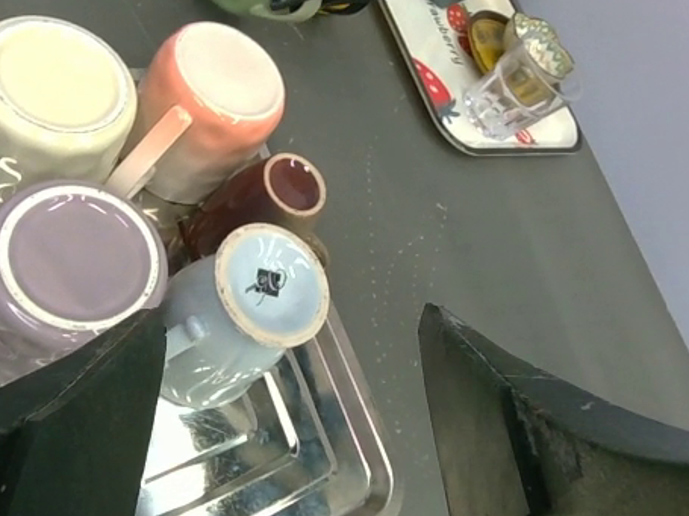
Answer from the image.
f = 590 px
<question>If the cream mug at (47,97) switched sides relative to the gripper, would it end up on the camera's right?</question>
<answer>Yes.</answer>
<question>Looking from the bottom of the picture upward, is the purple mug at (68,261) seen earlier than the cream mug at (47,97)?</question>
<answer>Yes.</answer>
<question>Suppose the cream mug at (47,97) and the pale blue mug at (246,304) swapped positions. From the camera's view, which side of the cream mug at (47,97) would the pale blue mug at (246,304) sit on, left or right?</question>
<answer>Left.</answer>
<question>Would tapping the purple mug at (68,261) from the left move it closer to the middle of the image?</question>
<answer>Yes.</answer>
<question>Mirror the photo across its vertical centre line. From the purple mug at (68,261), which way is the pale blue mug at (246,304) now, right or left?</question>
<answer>Left.</answer>
